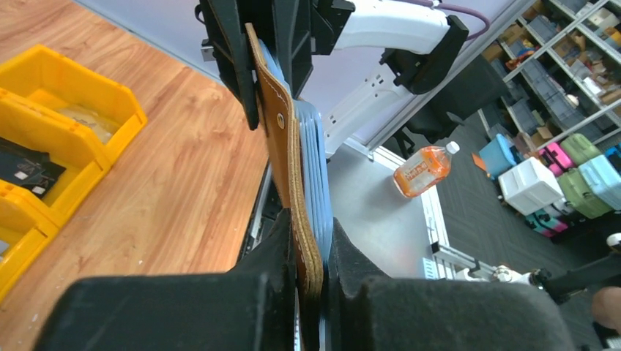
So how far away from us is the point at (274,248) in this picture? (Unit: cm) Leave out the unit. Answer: 9.6
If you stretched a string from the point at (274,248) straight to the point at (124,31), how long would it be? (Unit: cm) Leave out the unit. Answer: 82.0
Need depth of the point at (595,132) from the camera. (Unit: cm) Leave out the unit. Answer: 369.8
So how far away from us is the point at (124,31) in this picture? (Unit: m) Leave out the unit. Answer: 0.705
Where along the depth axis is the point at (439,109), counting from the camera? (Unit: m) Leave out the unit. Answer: 2.451
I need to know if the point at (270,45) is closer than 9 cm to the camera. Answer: no
